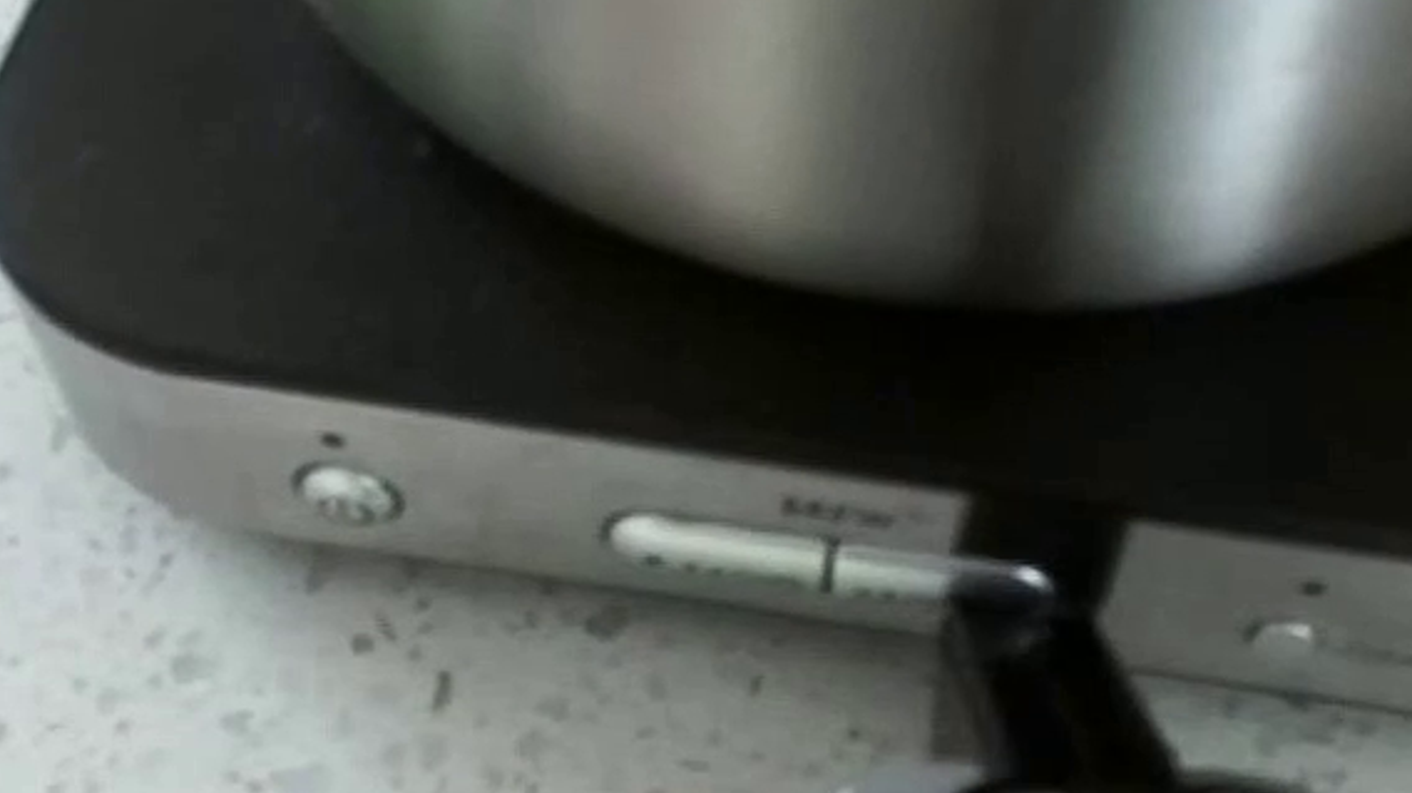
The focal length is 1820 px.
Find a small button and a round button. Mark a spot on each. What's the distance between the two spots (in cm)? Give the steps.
Small button: at (664, 543), depth: about 16.7 cm
Round button: at (344, 493), depth: about 16.9 cm
Difference across the image: about 3.0 cm
Depth difference = 16.9 - 16.7 = 0.2 cm
Total distance = sqrt(difference across the image^2 + depth difference^2) = sqrt(3.0^2 + 0.2^2) = 3.0 cm
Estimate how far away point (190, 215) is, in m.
0.17
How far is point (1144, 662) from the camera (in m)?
0.17
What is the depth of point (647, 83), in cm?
14.6
